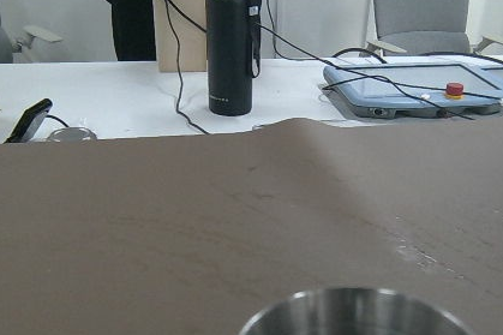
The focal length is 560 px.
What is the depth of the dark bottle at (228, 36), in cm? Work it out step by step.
Physical size ~ 6.6 cm
Edge pixels: (207, 36), (250, 36)
Apparent size = 250 - 207 = 43 px
Distance from the camera = focal length * physical size / apparent size = 560 * 6.6 / 43 = 86.0 cm
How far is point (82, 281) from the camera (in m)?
0.328
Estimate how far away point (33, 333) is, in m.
0.288
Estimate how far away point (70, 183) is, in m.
0.434
